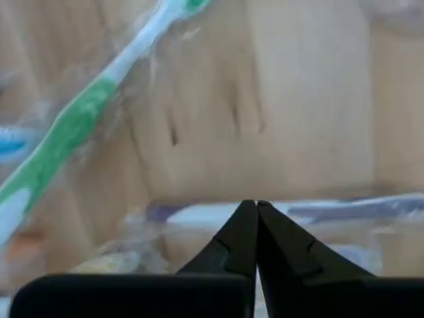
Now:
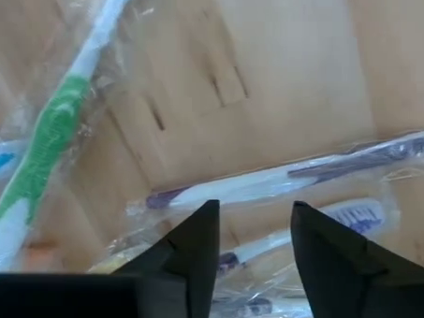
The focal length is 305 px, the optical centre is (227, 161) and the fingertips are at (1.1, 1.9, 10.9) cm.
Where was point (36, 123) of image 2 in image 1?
[57, 118]
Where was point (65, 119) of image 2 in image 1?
[87, 119]
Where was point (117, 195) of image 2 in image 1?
[118, 200]
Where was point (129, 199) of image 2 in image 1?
[129, 206]
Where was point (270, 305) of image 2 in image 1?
out of view
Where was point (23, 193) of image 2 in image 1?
[29, 182]
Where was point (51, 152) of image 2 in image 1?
[66, 148]
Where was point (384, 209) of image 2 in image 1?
[368, 259]
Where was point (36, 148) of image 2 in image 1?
[53, 141]
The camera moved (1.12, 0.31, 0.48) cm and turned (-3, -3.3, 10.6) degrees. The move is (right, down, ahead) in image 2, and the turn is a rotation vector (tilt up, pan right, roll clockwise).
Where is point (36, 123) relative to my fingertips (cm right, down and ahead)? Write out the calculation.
In image 1: (57, 118)
Lens distortion: small
With the camera's turn undone = (57, 118) rotated by (3, 3.3, -10.6) degrees = (72, 133)
Shift in x = 72 - 36 = 36 px
Pixels from centre = 72 - 227 = -155 px
Depth = (focal length × move right - pixels from centre × move ahead) / shift = (305 × 1.12 - (-155) × 0.48) / 36 = (341.6 - (-74.4)) / 36 = 416 / 36 = 11.6 cm
Right of the camera = (x - centre x) × depth / focal length = (36 - 227) × 11.6 / 305 = -7.3 cm
Down from the camera = (y - centre y) × depth / focal length = (123 - 161) × 11.6 / 305 = -1.4 cm
From the fingertips = (right, down, depth) - fingertips = (-7.3, -1.4, 11.6) - (1.1, 1.9, 10.9) = (-8.4, -3.3, 0.7) cm
Between the fingers? no
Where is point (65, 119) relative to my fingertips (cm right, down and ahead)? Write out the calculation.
In image 1: (87, 119)
Lens distortion: small
With the camera's turn undone = (87, 119) rotated by (3, 3.3, -10.6) degrees = (100, 128)
Shift in x = 100 - 65 = 35 px
Pixels from centre = 100 - 227 = -127 px
Depth = (focal length × move right - pixels from centre × move ahead) / shift = (305 × 1.12 - (-127) × 0.48) / 35 = (341.6 - (-60.96)) / 35 = 402.56 / 35 = 11.5 cm
Right of the camera = (x - centre x) × depth / focal length = (65 - 227) × 11.5 / 305 = -6.1 cm
Down from the camera = (y - centre y) × depth / focal length = (119 - 161) × 11.5 / 305 = -1.6 cm
From the fingertips = (right, down, depth) - fingertips = (-6.1, -1.6, 11.5) - (1.1, 1.9, 10.9) = (-7.2, -3.5, 0.6) cm
Between the fingers? no
